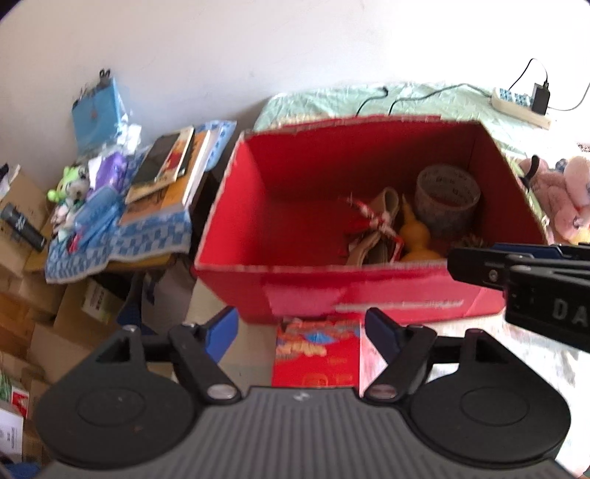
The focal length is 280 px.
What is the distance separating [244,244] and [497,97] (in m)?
0.61

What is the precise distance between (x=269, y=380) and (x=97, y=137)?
84.8 centimetres

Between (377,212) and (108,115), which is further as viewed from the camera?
(108,115)

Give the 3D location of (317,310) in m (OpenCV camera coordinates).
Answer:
(0.015, 0.059, 0.234)

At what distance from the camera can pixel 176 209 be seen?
1.506ft

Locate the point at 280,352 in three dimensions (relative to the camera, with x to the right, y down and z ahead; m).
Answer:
(-0.018, 0.096, 0.226)

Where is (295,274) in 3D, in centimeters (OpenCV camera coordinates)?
(-0.4, 2.2, 18.5)

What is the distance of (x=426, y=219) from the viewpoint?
29.3cm

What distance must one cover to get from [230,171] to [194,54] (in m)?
0.53

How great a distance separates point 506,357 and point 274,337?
0.25 m

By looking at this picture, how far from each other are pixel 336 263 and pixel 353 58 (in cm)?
52.5

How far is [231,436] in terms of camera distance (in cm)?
4.4

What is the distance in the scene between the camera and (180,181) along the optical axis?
496 mm

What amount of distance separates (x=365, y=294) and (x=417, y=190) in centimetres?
15.5

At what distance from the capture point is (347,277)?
0.596ft

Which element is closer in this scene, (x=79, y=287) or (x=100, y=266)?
(x=100, y=266)

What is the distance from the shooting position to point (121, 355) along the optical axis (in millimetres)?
73

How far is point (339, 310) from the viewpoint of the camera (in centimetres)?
23.2

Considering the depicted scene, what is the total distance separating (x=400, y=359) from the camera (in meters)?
0.07

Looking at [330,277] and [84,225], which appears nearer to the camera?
[330,277]

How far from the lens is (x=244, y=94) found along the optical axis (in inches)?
25.20

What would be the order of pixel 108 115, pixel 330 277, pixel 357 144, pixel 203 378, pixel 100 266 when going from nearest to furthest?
pixel 203 378 → pixel 330 277 → pixel 357 144 → pixel 100 266 → pixel 108 115

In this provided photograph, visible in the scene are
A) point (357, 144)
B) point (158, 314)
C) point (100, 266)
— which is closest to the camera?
point (357, 144)
